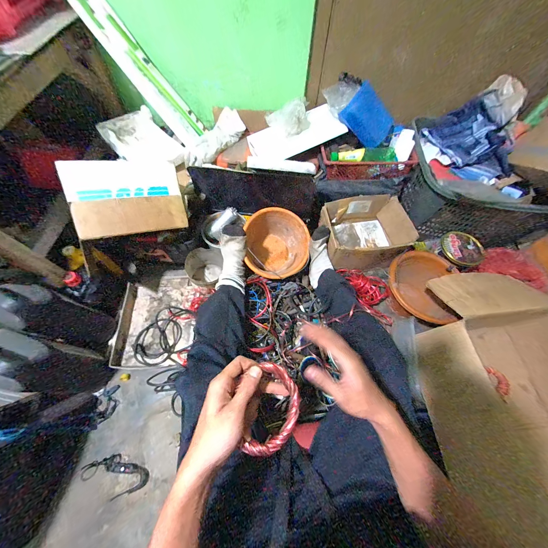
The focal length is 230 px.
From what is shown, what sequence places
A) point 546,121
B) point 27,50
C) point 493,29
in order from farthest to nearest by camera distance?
1. point 546,121
2. point 493,29
3. point 27,50

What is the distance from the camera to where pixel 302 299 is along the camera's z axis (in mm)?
884

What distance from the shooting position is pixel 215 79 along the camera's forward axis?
0.824 meters

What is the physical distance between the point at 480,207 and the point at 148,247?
116.5 centimetres

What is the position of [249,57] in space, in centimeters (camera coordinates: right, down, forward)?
(-8.2, -72.7, 77.3)

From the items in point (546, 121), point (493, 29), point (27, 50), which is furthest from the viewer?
point (546, 121)

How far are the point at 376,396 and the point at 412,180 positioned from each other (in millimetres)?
849

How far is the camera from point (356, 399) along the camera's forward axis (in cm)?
33.1

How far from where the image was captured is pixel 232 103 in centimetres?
88.7

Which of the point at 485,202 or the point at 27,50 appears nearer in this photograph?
the point at 27,50

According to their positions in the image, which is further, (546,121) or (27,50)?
(546,121)

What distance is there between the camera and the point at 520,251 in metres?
0.765

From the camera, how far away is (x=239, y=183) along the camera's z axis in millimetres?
841

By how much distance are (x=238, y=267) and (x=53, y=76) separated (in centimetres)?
74.5

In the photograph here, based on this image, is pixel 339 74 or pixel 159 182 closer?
pixel 159 182

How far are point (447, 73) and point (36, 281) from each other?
56.71 inches

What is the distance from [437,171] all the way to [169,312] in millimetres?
1114

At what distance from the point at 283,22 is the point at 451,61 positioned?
0.554m

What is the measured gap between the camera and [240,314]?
71.1 cm

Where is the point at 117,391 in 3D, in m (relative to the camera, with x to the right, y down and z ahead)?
(-0.514, 0.389, 0.758)

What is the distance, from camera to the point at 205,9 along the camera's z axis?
2.221 ft

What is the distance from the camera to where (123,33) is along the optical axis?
690 millimetres

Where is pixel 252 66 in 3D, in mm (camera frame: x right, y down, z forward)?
(-76, -718, 796)
